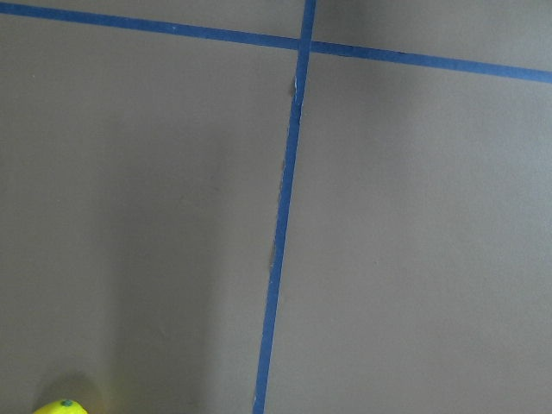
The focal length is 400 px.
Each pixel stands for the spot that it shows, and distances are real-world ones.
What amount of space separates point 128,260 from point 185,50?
196 millimetres

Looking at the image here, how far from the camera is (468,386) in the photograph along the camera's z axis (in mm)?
363

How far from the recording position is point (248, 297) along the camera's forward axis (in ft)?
1.179

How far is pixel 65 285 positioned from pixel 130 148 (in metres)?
0.136

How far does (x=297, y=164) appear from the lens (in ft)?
1.180

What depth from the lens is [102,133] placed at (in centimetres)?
35.8

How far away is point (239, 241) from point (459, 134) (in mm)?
222

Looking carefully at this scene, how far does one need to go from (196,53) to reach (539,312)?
1.286ft

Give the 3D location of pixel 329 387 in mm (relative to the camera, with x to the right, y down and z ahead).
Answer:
(47, 165, 361)

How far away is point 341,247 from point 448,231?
0.098m

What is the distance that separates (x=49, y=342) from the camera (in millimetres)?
357

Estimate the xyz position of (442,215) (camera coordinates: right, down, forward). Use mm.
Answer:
(150, 9, 362)

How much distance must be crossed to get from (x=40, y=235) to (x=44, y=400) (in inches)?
5.87

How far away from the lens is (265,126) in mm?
359

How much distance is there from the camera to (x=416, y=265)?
0.362 meters

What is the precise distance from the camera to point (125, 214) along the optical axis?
0.358 metres

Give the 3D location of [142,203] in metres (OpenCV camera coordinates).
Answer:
(-0.121, -0.002, 0.358)

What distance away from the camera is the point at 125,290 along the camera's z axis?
358 mm
